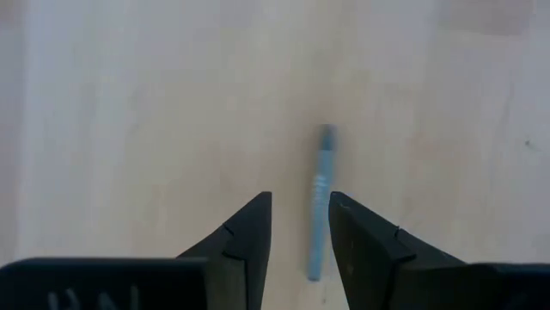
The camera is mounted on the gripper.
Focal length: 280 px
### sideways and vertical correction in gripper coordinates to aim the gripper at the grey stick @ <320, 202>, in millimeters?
Right: 14mm, down: 24mm

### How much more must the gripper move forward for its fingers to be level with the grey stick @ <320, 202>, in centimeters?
About 4.6cm

